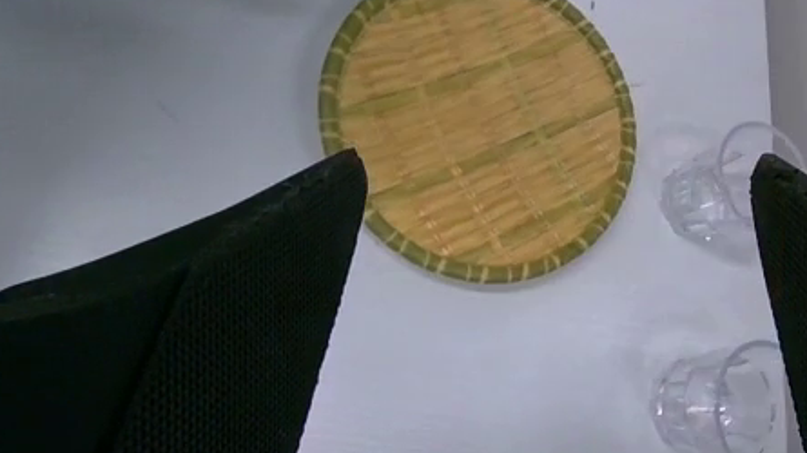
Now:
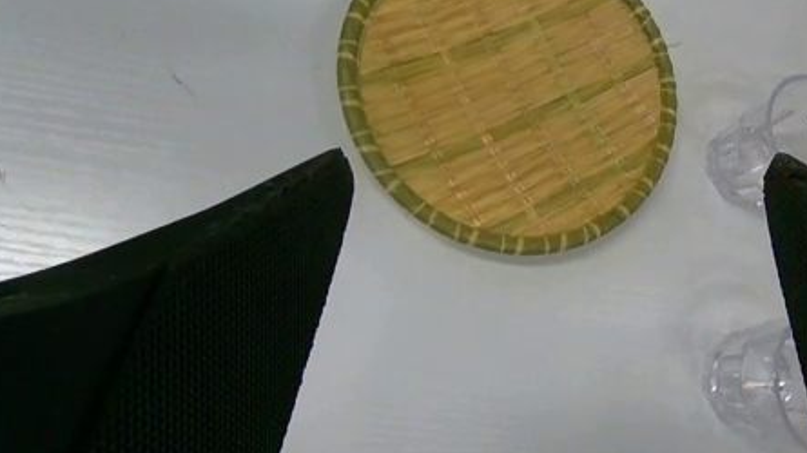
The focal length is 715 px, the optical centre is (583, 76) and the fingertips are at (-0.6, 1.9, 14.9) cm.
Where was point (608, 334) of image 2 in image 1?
[563, 359]
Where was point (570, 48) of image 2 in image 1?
[538, 86]
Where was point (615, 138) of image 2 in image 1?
[577, 174]
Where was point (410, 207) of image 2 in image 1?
[383, 235]
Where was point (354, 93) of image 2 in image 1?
[333, 125]
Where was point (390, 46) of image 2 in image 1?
[369, 80]
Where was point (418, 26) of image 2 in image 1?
[396, 61]
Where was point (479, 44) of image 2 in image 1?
[453, 80]
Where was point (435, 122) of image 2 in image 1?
[408, 154]
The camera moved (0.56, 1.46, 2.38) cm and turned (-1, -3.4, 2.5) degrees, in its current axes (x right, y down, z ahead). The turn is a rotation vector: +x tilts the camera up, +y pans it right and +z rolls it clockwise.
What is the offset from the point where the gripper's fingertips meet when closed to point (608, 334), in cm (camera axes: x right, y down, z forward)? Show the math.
In image 1: (563, 359)
Lens distortion: small
With the camera's turn undone = (563, 359) rotated by (1, 3.4, -2.5) degrees = (617, 345)
Disparity in y = 345 - 334 = 11 px
Pixels from centre = 345 - 76 = 269 px
Depth = (focal length × move down - pixels from centre × move ahead) / disparity = (715 × 1.46 - 269 × 2.38) / 11 = (1043.9 - 640.22) / 11 = 403.68 / 11 = 36.7 cm
Right of the camera = (x - centre x) × depth / focal length = (608 - 583) × 36.7 / 715 = 1.3 cm
Down from the camera = (y - centre y) × depth / focal length = (334 - 76) × 36.7 / 715 = 13.2 cm
Offset = (right, down, depth) - fingertips = (1.3, 13.2, 36.7) - (-0.6, 1.9, 14.9) = (1.9, 11.3, 21.8) cm
If I closed now, would that point be between the fingertips? no
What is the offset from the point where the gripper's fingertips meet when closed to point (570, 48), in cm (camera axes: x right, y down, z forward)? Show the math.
In image 1: (538, 86)
Lens distortion: small
With the camera's turn undone = (538, 86) rotated by (1, 3.4, -2.5) degrees = (581, 75)
Disparity in y = 75 - 48 = 27 px
Pixels from centre = 75 - 76 = -1 px
Depth = (focal length × move down - pixels from centre × move ahead) / disparity = (715 × 1.46 - (-1) × 2.38) / 27 = (1043.9 - (-2.38)) / 27 = 1046.28 / 27 = 38.8 cm
Right of the camera = (x - centre x) × depth / focal length = (570 - 583) × 38.8 / 715 = -0.7 cm
Down from the camera = (y - centre y) × depth / focal length = (48 - 76) × 38.8 / 715 = -1.5 cm
Offset = (right, down, depth) - fingertips = (-0.7, -1.5, 38.8) - (-0.6, 1.9, 14.9) = (-0.1, -3.4, 23.9) cm
If I closed now, would that point be between the fingertips? no
